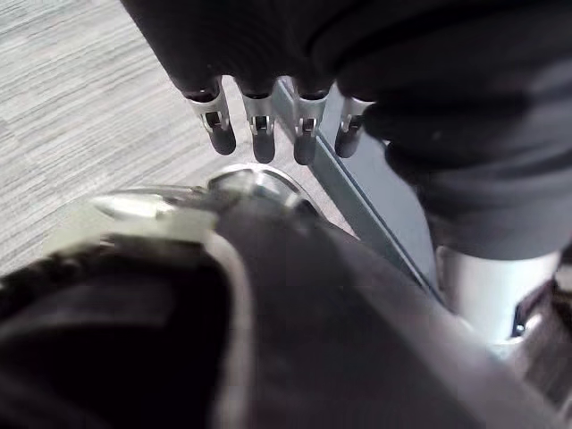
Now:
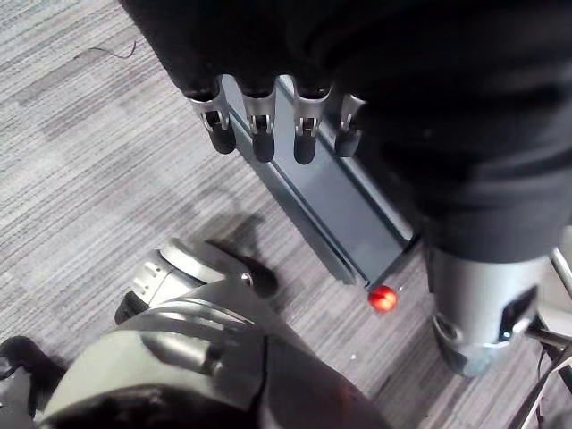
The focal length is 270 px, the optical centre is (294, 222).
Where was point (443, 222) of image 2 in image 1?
on the gripper
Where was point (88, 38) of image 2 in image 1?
hidden
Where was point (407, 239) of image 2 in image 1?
hidden
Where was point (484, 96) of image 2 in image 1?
on the gripper
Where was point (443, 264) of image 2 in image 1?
on the gripper
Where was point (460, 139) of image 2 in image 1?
on the gripper
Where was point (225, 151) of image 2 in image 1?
on the gripper
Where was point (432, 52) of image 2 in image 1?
on the gripper
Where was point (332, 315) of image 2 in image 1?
hidden
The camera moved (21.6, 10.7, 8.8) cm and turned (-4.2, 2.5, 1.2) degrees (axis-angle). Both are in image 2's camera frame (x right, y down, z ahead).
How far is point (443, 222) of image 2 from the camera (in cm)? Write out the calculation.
In image 1: it moves with the camera, so can't triangulate
Depth ≈ 7.3 cm
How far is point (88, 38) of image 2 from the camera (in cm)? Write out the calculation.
In image 1: hidden, so can't triangulate
Depth ≈ 51.1 cm
